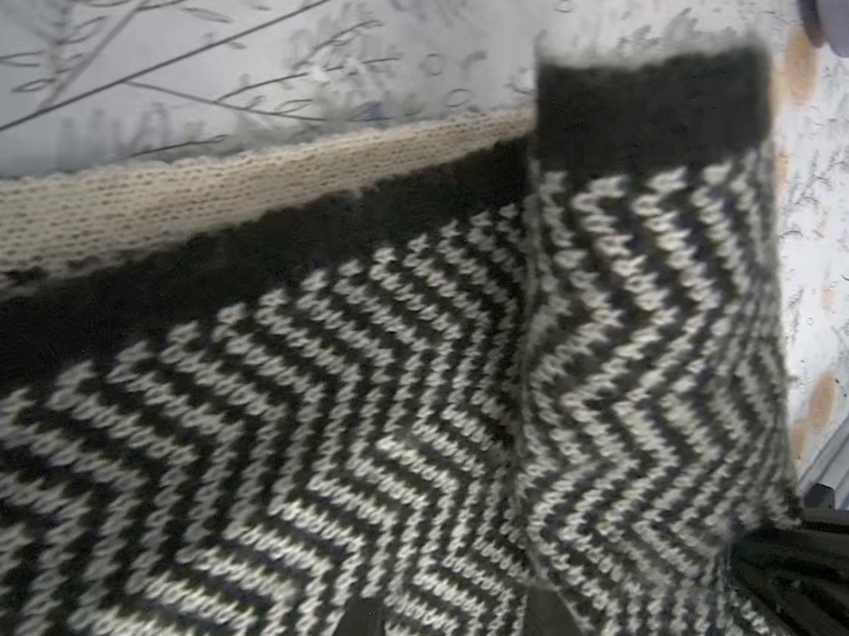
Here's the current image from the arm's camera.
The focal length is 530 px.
The gripper is lined up with the houndstooth cloth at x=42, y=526 once it moves 7.5 cm to the left and 1.1 cm up.
In camera coordinates, the houndstooth cloth has a depth of 9.9 cm.
